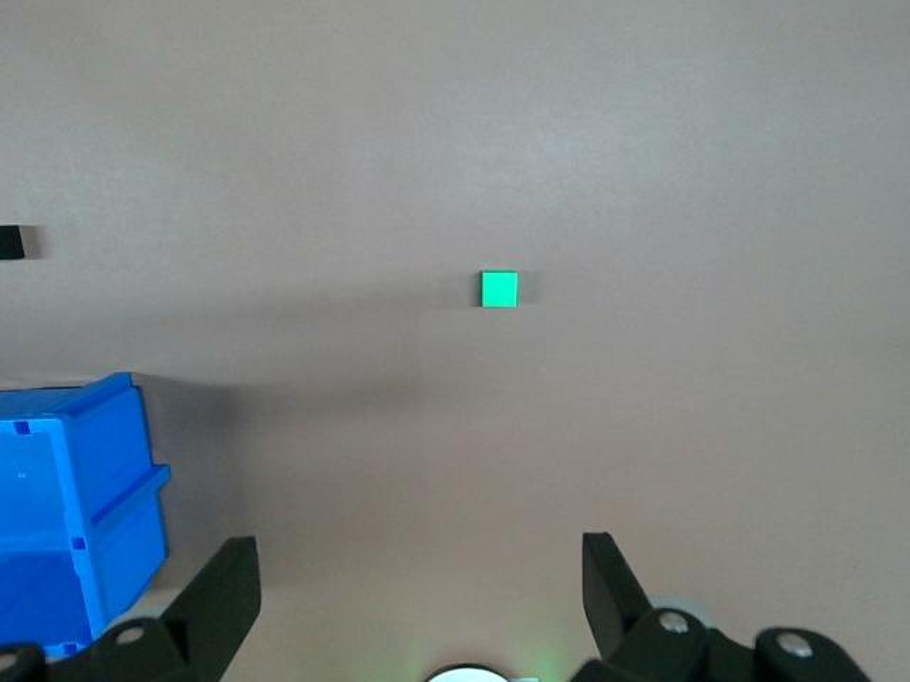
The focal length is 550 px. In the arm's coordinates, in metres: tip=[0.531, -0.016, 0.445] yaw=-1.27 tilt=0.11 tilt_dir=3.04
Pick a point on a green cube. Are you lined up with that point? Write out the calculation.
Green cube: pixel (498, 283)
Spot straight below the gripper: (461, 310)
Error right in the image ~ 0.039 m
Error up in the image ~ 0.033 m
Image right, in the arm's axes = (cos(yaw), sin(yaw)) = (cos(-1.27), sin(-1.27)) = (0.296, -0.955)
Image up, in the arm's axes = (-sin(yaw), cos(yaw)) = (0.955, 0.296)
Move = error right * image right + error up * image up = 0.039 * (0.296, -0.955) + 0.033 * (0.955, 0.296) = (0.043, -0.027) m
Goal = tip + move = (0.531, -0.016) + (0.043, -0.027) = (0.574, -0.043) m
Length of the move = sqrt(0.043**2 + (-0.027)**2) = 0.051 m
Lined up (within 0.02 m)? 0.051 >= 0.02, so no
